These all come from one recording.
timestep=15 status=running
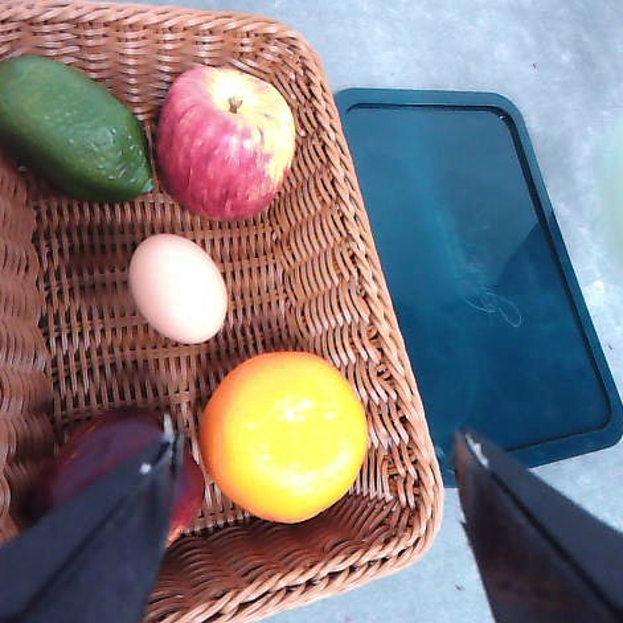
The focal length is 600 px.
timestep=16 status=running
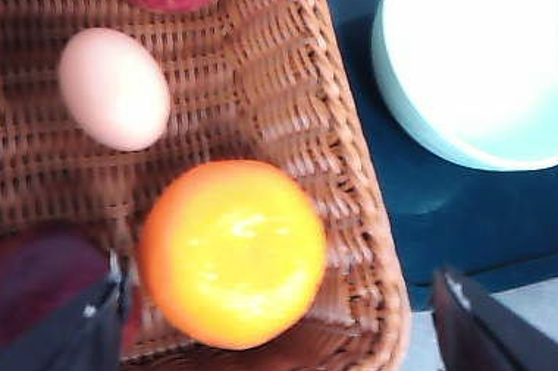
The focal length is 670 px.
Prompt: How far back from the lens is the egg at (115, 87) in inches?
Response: 11.1

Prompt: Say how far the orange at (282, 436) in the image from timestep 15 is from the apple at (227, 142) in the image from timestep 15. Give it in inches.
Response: 5.5

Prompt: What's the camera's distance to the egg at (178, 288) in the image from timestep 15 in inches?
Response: 11.2

